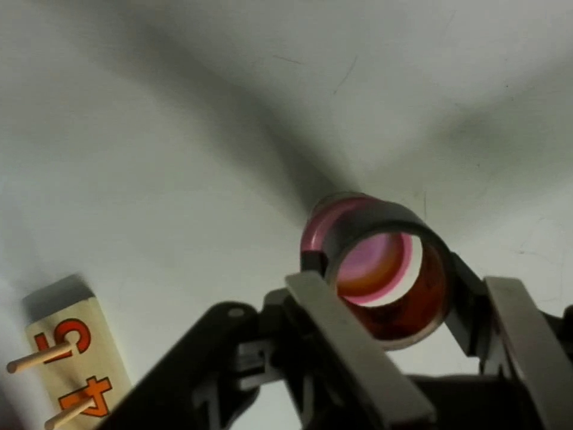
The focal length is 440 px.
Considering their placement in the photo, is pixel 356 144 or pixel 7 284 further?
pixel 7 284

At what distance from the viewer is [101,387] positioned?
0.313 m

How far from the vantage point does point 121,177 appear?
32.9 cm

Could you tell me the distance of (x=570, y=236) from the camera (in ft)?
0.917

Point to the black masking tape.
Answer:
(433,283)

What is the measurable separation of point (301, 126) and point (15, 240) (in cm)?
23.3

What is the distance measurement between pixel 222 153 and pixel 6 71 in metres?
0.185

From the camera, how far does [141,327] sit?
32.1 centimetres

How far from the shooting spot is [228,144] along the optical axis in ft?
1.042

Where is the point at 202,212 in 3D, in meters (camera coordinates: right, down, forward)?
(-0.060, -0.002, 0.318)

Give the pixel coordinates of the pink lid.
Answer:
[322,226]

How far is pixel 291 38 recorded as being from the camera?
0.314 metres

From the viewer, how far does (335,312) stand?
10.5 cm

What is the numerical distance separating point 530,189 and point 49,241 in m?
0.344

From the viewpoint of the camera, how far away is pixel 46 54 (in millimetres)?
342

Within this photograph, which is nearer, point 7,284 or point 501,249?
point 501,249

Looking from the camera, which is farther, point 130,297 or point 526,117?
point 130,297

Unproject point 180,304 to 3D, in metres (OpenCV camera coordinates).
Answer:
(-0.076, 0.065, 0.317)
